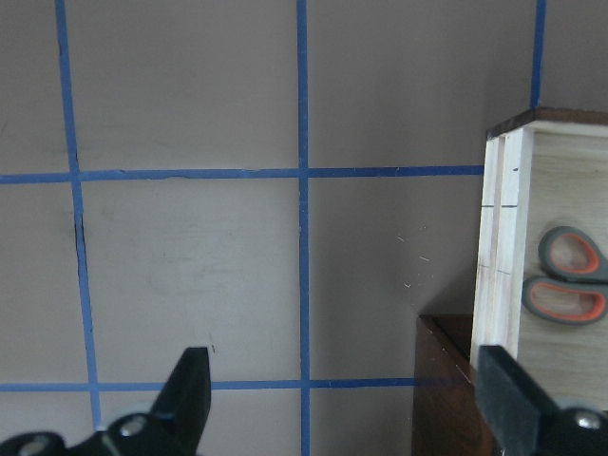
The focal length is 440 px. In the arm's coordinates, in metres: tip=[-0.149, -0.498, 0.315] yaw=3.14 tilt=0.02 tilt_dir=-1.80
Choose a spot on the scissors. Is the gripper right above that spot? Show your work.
Scissors: pixel (571, 298)
Spot straight below the gripper: (316, 257)
Error right in the image ~ 0.231 m
Error up in the image ~ -0.029 m
Image right, in the arm's axes = (cos(yaw), sin(yaw)) = (cos(3.14), sin(3.14)) = (-1.000, 0.002)
Image up, in the arm's axes = (-sin(yaw), cos(yaw)) = (-0.002, -1.000)
Move = error right * image right + error up * image up = 0.231 * (-1.000, 0.002) + (-0.029) * (-0.002, -1.000) = (-0.231, 0.029) m
Goal = tip + move = (-0.149, -0.498) + (-0.231, 0.029) = (-0.380, -0.469) m
Length of the move = sqrt((-0.231)**2 + 0.029**2) = 0.233 m
Lined up (within 0.02 m)? 0.233 >= 0.02, so no
